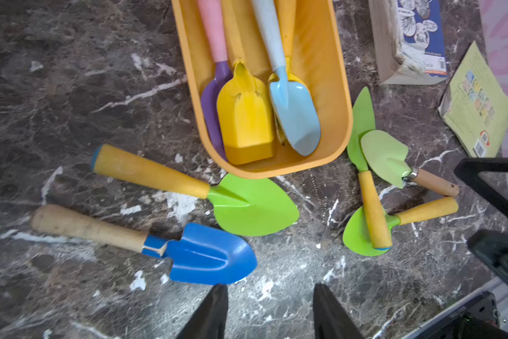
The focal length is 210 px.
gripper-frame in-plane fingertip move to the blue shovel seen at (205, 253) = left by 72 millimeters, then down by 83 millimeters
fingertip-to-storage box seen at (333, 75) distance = 220 millimeters
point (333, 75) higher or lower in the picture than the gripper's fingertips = higher
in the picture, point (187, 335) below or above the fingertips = below
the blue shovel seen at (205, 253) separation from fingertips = 152 millimeters
